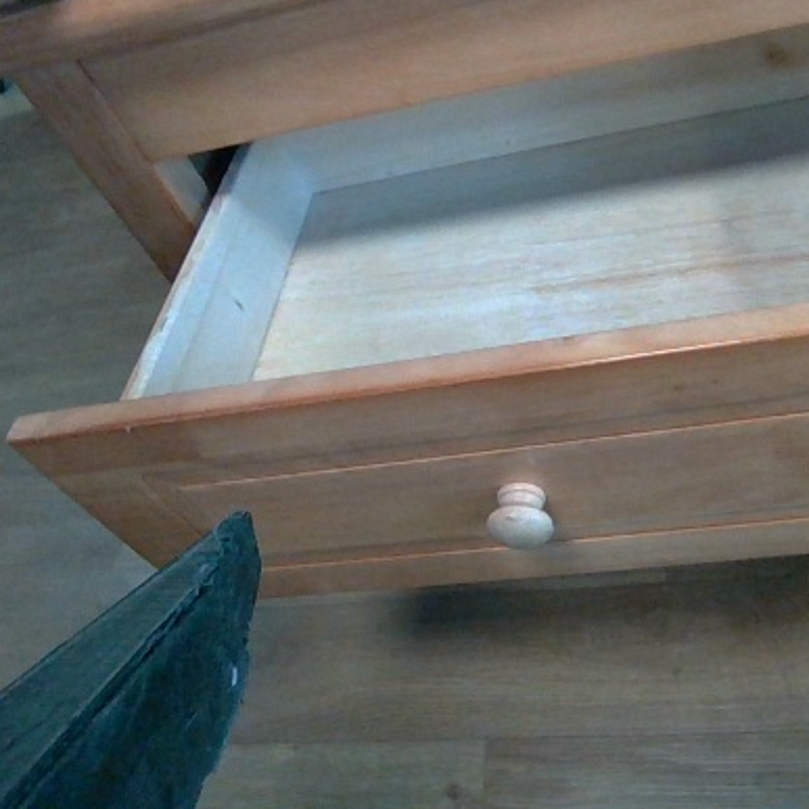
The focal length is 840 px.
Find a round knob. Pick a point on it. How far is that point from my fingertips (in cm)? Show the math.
Where the fingertips would meet: pixel (581, 533), depth: about 10.0 cm
Round knob: pixel (521, 525), depth: about 30.6 cm
Forward = object depth - fingertip depth = 30.6 - 10.0 = 20.6 cm
Right of the fingertips: about -0.6 cm
Down from the fingertips: about 4.3 cm
Straight-line distance = sqrt(forward^2 + right^2 + down^2) = sqrt(20.6^2 + (-0.6)^2 + 4.3^2) = 21.1 cm
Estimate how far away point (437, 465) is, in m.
0.306
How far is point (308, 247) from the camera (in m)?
0.529
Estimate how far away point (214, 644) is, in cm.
8.6
